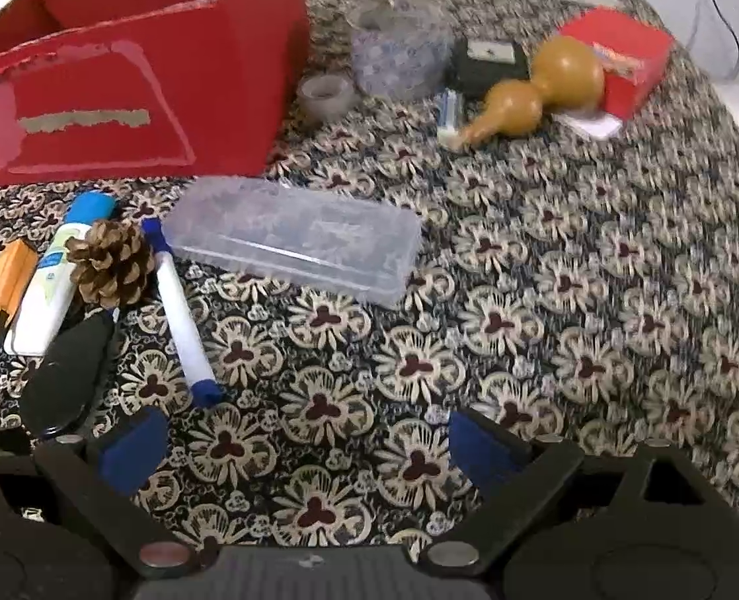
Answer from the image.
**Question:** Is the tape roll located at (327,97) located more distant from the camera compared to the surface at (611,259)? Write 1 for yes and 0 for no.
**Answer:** 1

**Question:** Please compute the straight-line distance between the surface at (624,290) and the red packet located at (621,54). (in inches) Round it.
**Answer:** 8

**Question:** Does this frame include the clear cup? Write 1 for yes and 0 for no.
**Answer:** 0

